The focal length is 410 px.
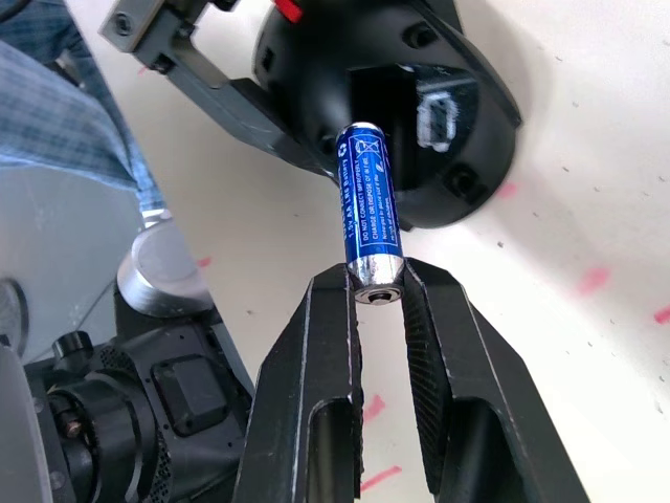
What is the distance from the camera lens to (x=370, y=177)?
105mm

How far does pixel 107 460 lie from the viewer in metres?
0.254

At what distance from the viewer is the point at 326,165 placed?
13.4 cm

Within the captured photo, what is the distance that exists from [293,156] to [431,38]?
0.055 m

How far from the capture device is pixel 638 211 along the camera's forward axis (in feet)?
0.378

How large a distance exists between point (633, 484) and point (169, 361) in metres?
0.285

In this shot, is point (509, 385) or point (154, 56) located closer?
point (509, 385)

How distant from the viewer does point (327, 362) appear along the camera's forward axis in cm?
6.4

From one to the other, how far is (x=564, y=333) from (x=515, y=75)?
8.2 centimetres

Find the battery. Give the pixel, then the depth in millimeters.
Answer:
[369,200], 101 millimeters

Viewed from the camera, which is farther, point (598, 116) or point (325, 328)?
point (598, 116)

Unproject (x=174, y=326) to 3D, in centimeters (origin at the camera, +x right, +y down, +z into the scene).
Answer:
(-13.3, 6.3, 32.8)

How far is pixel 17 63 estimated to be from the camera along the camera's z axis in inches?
21.54

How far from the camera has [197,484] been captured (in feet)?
0.934

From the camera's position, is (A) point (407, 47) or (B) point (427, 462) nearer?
(B) point (427, 462)

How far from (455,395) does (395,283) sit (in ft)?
0.123

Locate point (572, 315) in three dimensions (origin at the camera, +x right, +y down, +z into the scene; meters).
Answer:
(0.069, 0.020, 0.122)

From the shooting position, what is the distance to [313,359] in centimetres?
6.4
